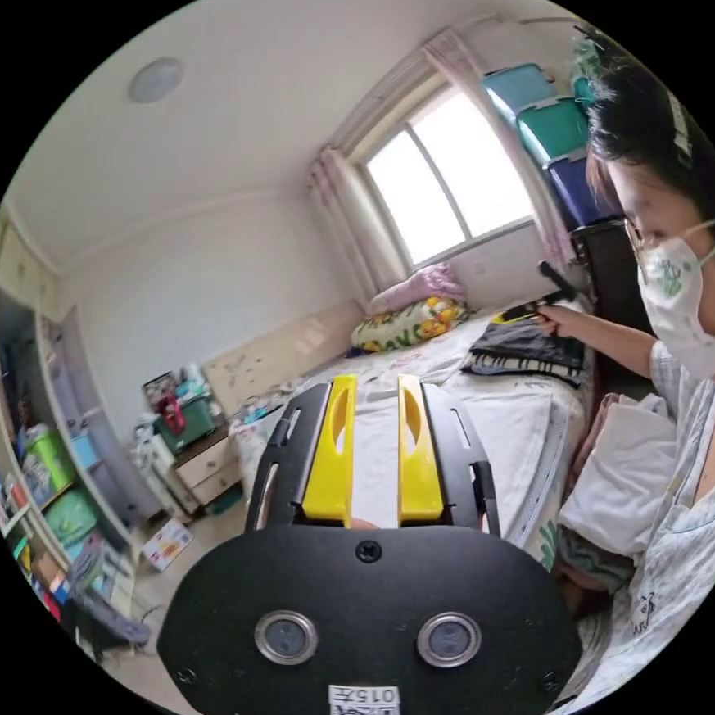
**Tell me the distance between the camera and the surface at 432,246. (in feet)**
9.4

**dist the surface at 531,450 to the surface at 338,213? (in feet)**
12.2

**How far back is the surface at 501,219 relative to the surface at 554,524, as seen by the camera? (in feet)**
5.7

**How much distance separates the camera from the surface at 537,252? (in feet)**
5.6

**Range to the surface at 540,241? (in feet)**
5.4

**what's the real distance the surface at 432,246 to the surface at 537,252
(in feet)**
4.7

